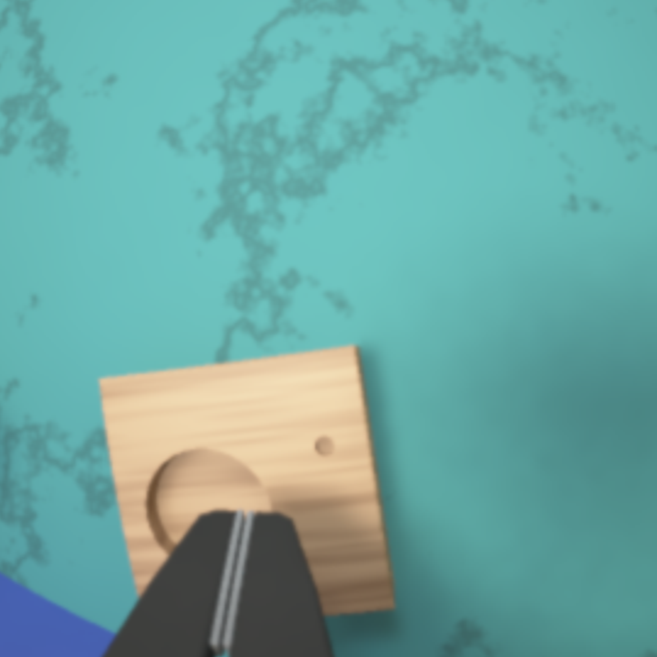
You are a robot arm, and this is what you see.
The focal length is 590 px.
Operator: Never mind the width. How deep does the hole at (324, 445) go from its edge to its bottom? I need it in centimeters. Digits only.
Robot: 0.3
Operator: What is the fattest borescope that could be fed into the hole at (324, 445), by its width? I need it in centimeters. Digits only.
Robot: 0.4
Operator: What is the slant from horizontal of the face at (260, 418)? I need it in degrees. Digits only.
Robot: 0
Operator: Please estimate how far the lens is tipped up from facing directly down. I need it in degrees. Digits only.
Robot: 7
